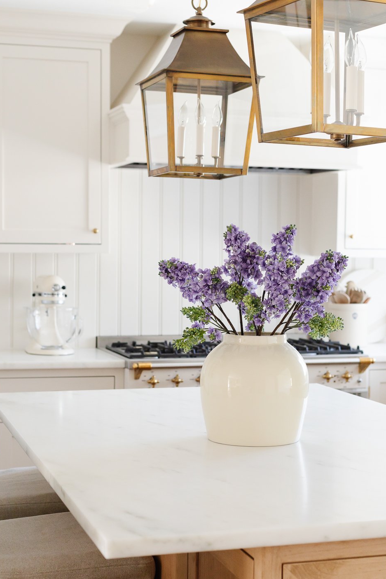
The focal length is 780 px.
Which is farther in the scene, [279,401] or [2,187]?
[2,187]

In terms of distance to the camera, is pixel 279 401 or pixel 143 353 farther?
pixel 143 353

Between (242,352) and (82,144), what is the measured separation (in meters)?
2.22

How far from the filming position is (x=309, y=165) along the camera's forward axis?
3.74 meters

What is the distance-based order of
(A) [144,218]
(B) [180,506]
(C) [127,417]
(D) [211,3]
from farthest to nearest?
1. (A) [144,218]
2. (D) [211,3]
3. (C) [127,417]
4. (B) [180,506]

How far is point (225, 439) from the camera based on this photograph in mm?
1759

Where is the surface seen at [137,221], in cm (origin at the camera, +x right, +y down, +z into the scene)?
(-29, -35, 413)

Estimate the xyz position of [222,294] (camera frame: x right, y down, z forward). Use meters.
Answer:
(0.07, 0.01, 1.74)

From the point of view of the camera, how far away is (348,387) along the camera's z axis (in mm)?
3738

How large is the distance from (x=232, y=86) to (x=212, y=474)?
2.78 ft

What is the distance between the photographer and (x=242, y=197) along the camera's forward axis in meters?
4.29

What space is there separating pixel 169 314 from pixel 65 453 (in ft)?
8.42

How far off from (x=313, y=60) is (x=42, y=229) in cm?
254

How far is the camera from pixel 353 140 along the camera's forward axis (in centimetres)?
150

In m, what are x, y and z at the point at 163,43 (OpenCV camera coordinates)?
(-0.14, -1.17, 3.75)

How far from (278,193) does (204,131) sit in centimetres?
265

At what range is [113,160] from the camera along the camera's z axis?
372 cm

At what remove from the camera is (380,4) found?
130 cm

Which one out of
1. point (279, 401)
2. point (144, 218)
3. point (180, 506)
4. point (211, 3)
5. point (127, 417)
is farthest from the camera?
point (144, 218)

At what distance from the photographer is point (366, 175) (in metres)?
3.99

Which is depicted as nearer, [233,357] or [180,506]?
[180,506]

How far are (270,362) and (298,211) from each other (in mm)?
2733

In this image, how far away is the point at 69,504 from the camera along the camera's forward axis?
1328 millimetres
